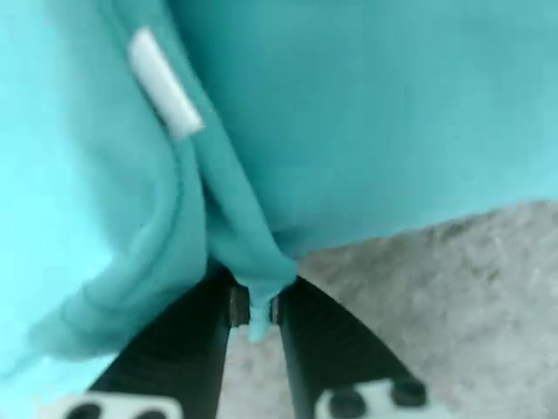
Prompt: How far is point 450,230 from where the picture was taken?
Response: I'd estimate 5 inches.

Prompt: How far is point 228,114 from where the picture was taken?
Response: I'd estimate 4 inches.

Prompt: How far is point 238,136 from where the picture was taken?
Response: I'd estimate 4 inches.

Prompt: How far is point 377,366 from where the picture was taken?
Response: I'd estimate 3 inches.

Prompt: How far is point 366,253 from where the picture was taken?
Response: I'd estimate 5 inches.

